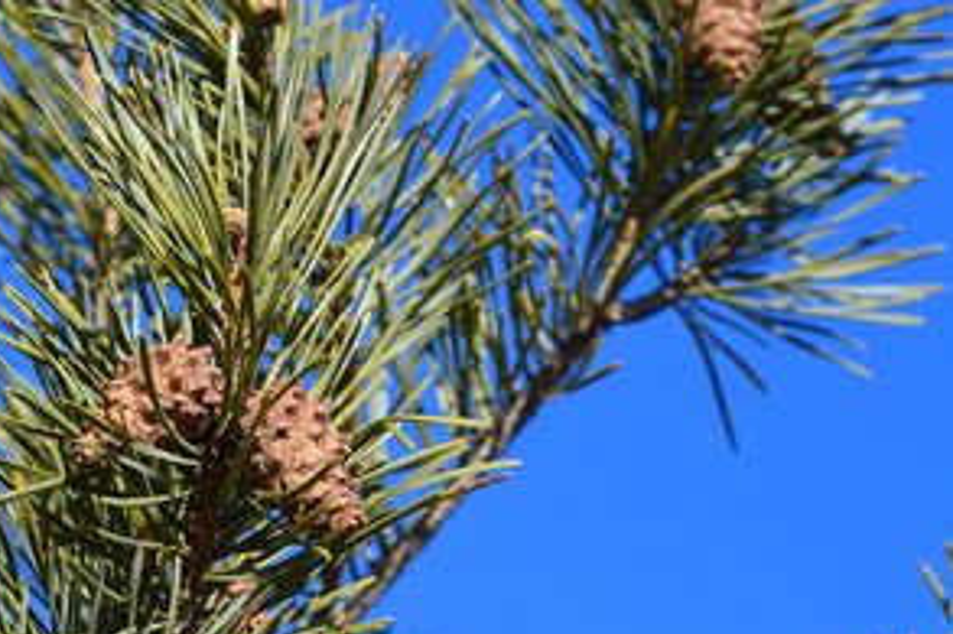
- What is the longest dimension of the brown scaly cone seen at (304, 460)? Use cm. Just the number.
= 4.2
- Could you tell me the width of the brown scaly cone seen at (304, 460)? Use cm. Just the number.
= 2.5
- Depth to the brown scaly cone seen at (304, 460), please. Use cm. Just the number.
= 96.7
